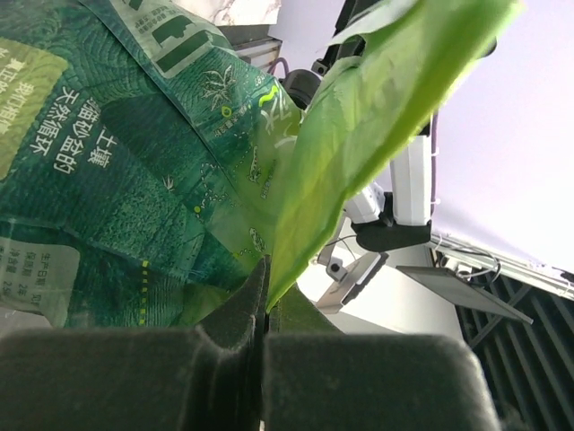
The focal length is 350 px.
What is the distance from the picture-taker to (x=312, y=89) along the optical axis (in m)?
0.467

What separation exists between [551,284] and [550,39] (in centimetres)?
52.5

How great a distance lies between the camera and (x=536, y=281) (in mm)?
811

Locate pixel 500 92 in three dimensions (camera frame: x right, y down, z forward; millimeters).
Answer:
(408, -247, 673)

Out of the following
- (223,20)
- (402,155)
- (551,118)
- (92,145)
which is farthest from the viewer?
(551,118)

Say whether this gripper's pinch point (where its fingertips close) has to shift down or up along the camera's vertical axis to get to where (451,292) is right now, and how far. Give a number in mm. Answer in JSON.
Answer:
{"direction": "down", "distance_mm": 153}

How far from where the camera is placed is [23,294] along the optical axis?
106 mm

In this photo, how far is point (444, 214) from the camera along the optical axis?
0.840 metres

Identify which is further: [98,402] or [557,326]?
[557,326]

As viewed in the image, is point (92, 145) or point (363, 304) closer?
point (92, 145)

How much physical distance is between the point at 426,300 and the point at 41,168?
3340 millimetres

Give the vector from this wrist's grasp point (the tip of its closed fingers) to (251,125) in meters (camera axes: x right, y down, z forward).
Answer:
(-0.015, -0.072, 0.048)

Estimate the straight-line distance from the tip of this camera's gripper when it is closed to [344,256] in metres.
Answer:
0.831

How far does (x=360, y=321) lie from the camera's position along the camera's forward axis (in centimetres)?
305.7

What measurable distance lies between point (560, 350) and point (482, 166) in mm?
1658

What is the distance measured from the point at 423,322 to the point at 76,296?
127.88 inches

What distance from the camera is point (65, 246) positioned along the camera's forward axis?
0.108 metres

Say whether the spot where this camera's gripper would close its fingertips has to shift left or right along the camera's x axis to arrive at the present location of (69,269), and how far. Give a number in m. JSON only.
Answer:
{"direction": "left", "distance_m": 0.064}

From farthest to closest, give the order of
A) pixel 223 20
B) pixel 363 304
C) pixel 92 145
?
pixel 363 304, pixel 223 20, pixel 92 145

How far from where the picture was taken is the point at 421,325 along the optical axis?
299.3 centimetres

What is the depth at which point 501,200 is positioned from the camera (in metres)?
0.792

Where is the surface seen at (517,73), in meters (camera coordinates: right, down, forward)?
(0.427, -0.273, 0.648)

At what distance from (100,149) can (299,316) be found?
0.262 ft

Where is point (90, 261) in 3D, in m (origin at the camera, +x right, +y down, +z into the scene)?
(-0.065, 0.014, 0.113)

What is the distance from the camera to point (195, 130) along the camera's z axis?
160 millimetres

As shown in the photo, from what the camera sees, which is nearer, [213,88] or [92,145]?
[92,145]

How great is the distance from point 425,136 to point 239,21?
0.295m
